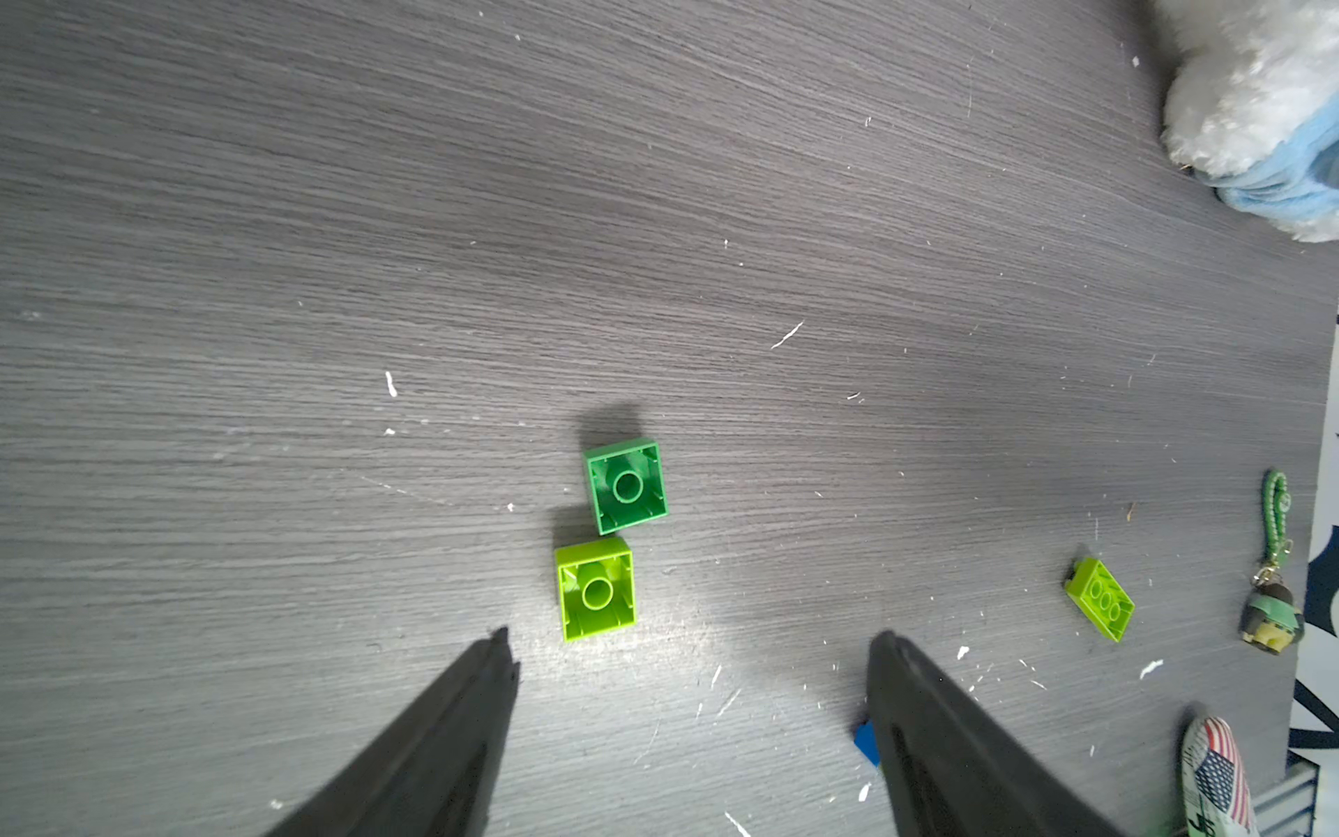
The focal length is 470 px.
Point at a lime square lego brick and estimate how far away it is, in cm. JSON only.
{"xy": [597, 600], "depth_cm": 20.2}
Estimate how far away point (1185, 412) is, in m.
0.395
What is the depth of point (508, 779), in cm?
21.3
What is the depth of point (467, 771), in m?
0.079
